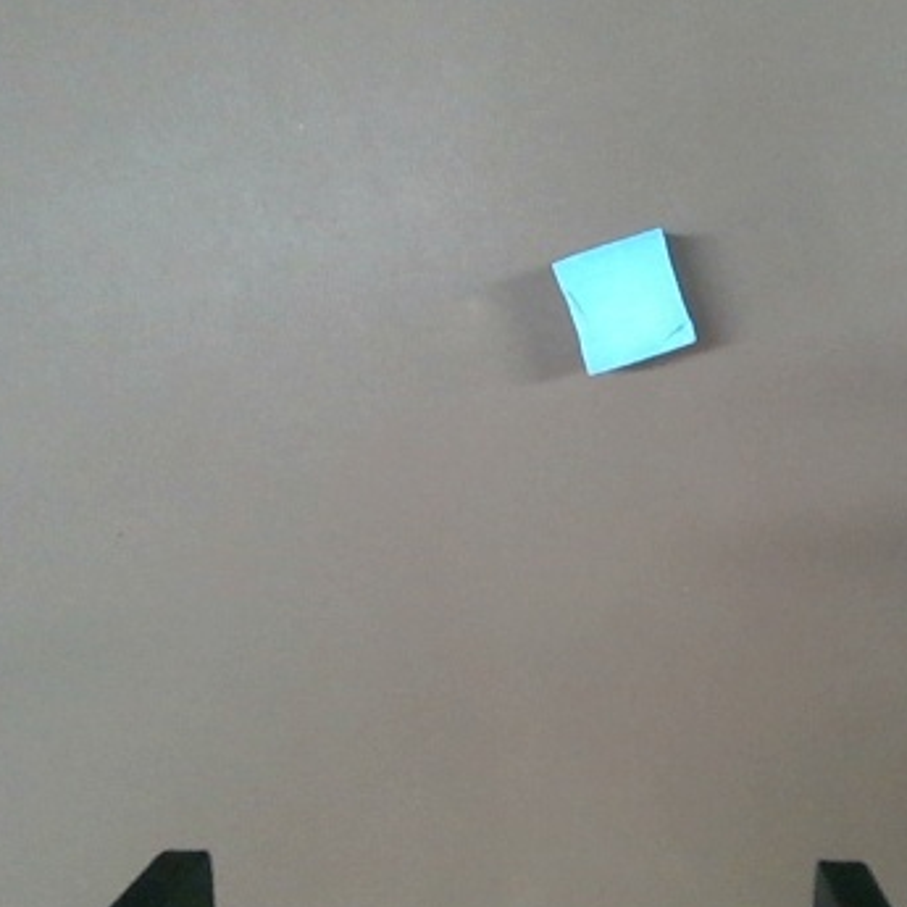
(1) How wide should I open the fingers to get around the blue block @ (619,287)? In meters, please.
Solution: Somewhere near 0.060 m.
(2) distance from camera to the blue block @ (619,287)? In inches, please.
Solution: Maybe 22.5 in.
